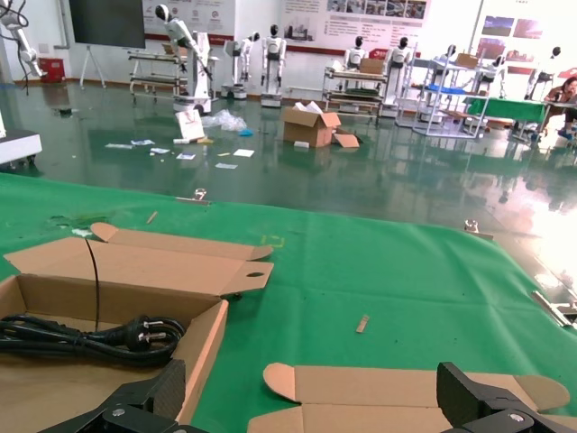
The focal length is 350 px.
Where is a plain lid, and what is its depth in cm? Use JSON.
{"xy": [113, 234], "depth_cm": 58.9}
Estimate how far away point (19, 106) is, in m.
4.71
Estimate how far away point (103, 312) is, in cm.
40.3
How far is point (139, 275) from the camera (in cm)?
42.6
